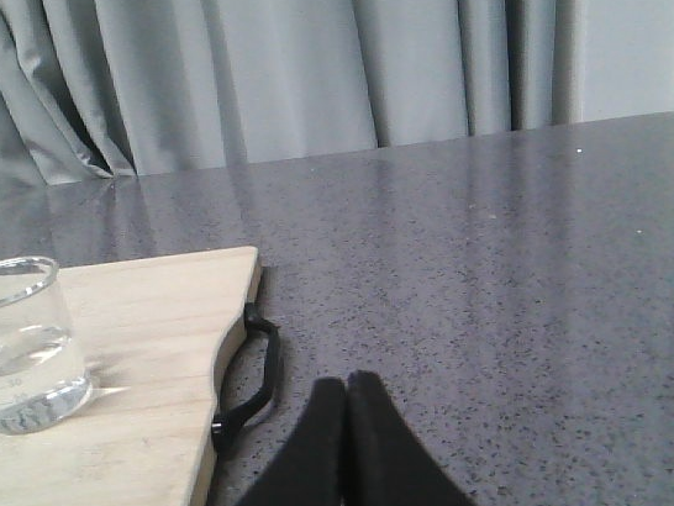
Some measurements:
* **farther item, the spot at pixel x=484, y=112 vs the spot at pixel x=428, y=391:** the spot at pixel x=484, y=112
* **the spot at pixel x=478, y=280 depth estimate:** 37.0 cm
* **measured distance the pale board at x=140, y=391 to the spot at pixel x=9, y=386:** 5.1 cm
